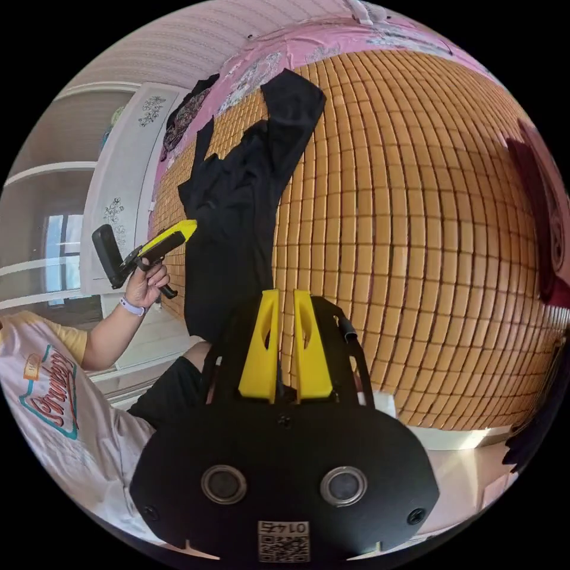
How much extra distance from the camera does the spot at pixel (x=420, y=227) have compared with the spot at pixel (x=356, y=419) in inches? 4.8 inches.
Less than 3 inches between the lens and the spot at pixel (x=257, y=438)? Yes.
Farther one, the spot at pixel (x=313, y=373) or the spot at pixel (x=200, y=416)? The spot at pixel (x=313, y=373).
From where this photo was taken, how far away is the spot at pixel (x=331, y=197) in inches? 8.9 inches.
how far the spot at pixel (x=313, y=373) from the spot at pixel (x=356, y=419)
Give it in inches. 1.0 inches.
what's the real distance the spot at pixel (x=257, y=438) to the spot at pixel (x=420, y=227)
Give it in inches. 9.9 inches.
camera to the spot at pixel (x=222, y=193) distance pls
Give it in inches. 14.0 inches.
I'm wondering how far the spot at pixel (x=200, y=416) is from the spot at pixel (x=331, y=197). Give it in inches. 10.8 inches.
